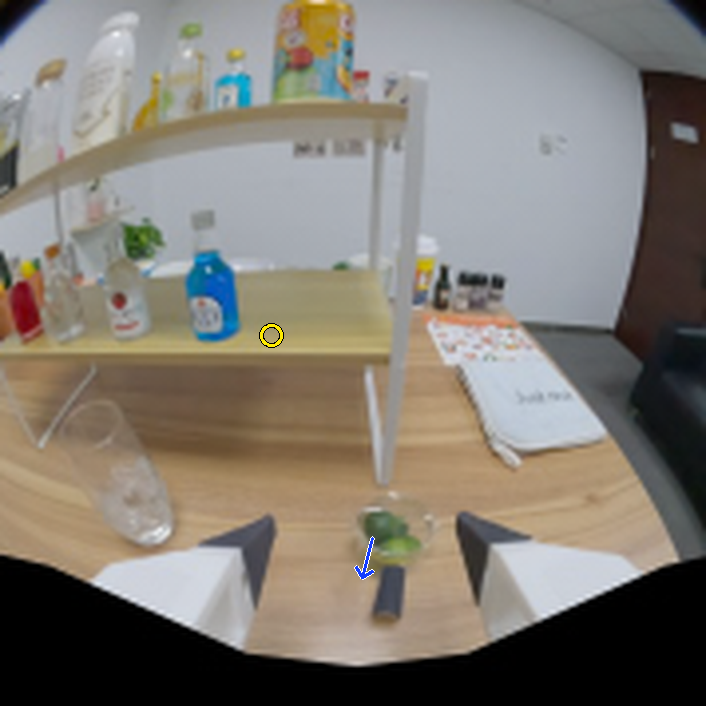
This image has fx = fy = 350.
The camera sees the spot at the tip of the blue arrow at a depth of 247 millimeters.
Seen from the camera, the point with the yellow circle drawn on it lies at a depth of 270 millimeters.
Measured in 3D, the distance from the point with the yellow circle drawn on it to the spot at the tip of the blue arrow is 216 millimeters.
